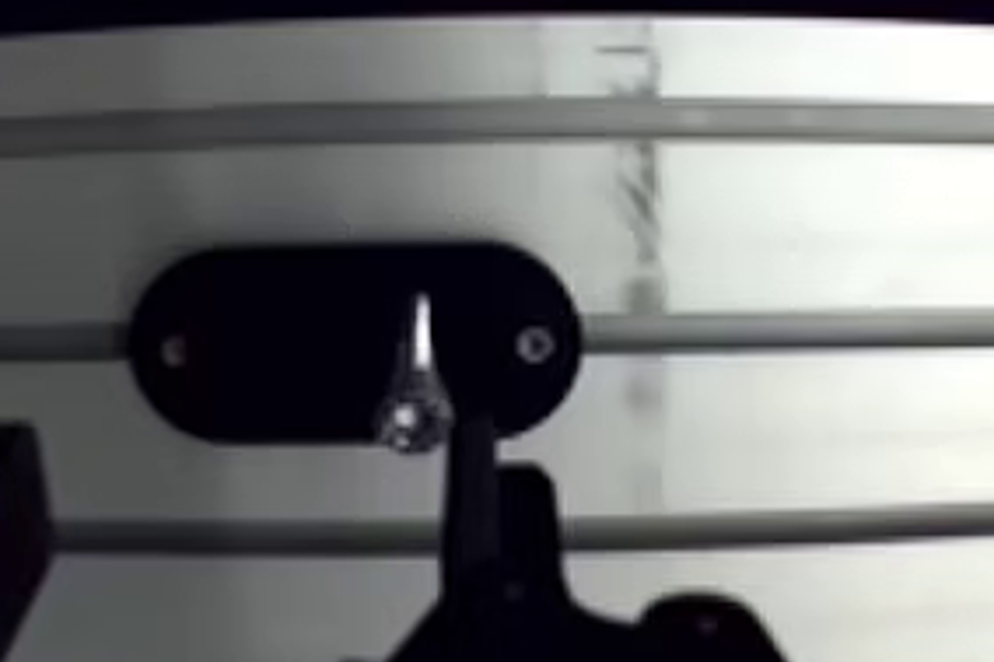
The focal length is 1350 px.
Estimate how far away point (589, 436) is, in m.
0.319
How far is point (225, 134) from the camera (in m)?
0.309
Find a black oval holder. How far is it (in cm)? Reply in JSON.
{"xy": [267, 331], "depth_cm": 30.1}
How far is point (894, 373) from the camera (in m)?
0.317
